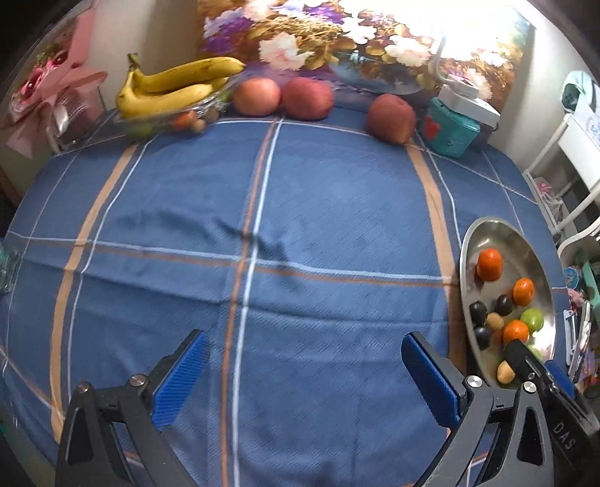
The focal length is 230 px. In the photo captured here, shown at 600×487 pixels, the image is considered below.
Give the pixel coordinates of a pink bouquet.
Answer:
[48,90]

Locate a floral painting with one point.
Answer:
[337,38]

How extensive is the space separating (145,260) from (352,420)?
0.770 ft

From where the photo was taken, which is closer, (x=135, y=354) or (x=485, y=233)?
(x=135, y=354)

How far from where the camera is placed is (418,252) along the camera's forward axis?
0.220 m

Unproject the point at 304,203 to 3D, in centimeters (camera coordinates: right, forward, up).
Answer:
(0.1, 22.9, 6.1)

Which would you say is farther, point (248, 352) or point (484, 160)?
point (484, 160)

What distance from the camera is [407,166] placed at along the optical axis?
0.273m

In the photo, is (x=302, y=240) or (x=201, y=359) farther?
(x=302, y=240)

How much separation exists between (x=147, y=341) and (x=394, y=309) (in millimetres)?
221

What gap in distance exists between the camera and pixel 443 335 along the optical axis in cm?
18.5

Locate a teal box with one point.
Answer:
(452, 131)

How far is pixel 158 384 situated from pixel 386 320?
0.178 metres

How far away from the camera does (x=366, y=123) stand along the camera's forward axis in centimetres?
31.6

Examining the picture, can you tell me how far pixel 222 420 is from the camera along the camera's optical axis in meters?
0.140

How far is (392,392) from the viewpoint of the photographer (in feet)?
0.531

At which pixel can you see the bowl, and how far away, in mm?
(487, 232), 226 mm

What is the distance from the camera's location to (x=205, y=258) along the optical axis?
19.5cm

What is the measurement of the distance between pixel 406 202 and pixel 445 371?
0.712ft

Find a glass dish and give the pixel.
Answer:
(158, 120)

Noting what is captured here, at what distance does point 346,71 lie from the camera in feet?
0.907

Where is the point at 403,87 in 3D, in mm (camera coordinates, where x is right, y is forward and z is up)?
(173, 284, 306)
